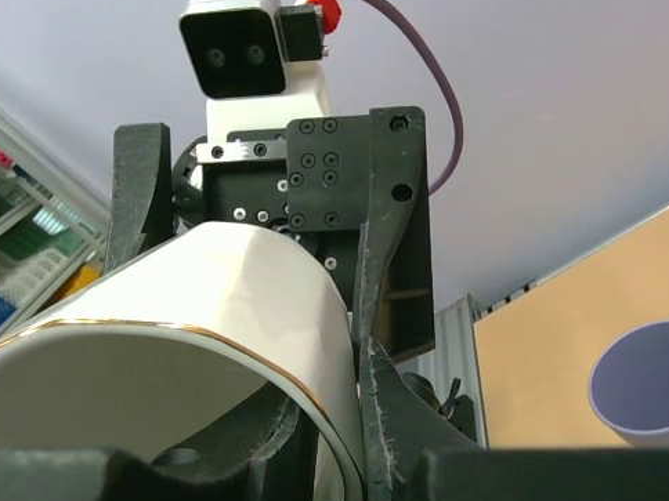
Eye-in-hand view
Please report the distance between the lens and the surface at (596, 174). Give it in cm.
The surface at (596, 174) sits about 65.7 cm away.
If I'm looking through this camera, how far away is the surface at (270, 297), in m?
Its depth is about 0.127 m.
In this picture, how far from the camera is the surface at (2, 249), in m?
It's 2.515 m away.
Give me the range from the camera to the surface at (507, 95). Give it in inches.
About 24.6 in from the camera.
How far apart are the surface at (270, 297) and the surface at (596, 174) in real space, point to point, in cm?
Roughly 63.6 cm in a straight line.
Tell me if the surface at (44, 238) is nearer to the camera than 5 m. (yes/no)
Yes.
